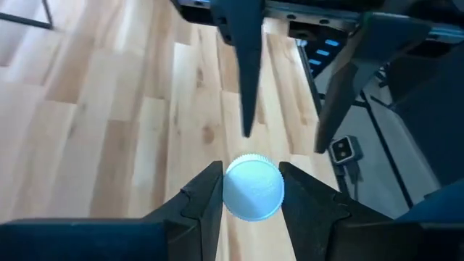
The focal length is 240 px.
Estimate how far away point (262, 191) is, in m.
0.095
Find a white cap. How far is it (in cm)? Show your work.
Location: (252, 187)
Edges: (253, 154), (253, 221)
Apparent span = 221 − 154 = 67 px
Actual span ≈ 2.8 cm
Depth = focal length × actual span ÷ apparent span = 240 × 2.8 ÷ 67 = 10.0 cm
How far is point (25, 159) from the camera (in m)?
0.278
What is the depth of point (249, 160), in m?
0.097
